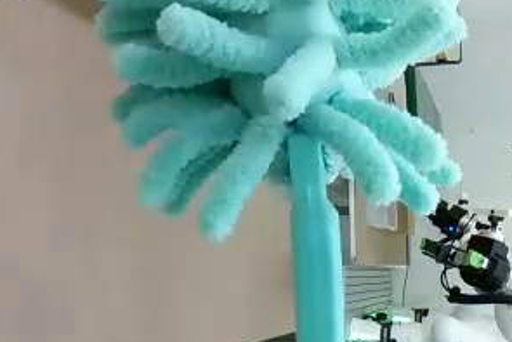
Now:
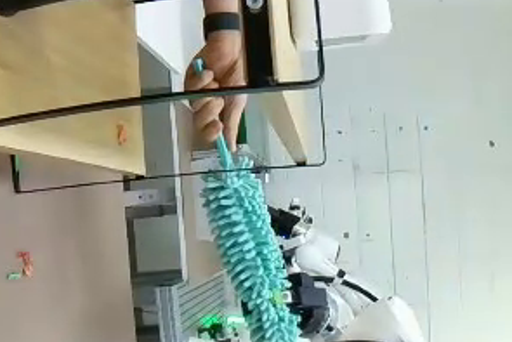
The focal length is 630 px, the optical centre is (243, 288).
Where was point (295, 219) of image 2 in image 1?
[463, 212]
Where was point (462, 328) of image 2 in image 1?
out of view
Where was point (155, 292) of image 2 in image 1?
hidden
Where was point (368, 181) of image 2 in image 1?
out of view
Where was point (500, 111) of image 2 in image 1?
out of view
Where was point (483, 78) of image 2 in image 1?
out of view
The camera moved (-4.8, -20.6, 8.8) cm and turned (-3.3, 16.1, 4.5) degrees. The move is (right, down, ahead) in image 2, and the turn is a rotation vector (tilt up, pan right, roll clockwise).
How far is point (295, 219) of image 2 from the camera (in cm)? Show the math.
Same point in image 1: (463, 212)
Lens distortion: too large to triangulate
Depth ≈ 231.5 cm
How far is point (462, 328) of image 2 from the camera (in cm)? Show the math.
Same point in image 1: out of view, so can't triangulate
Depth ≈ 369.2 cm
